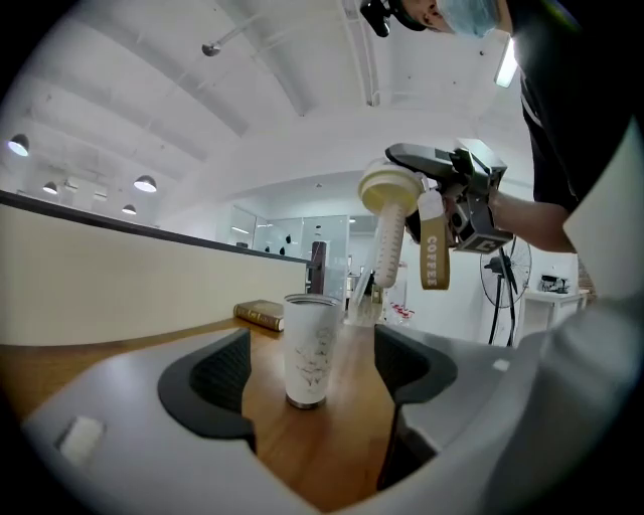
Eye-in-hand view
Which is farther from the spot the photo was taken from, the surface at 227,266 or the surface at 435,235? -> surface at 227,266
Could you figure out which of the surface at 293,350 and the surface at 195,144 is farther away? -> surface at 195,144
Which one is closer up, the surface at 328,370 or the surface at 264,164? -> surface at 328,370
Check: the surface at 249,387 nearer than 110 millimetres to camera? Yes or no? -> no
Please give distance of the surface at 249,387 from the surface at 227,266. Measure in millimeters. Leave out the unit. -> 434
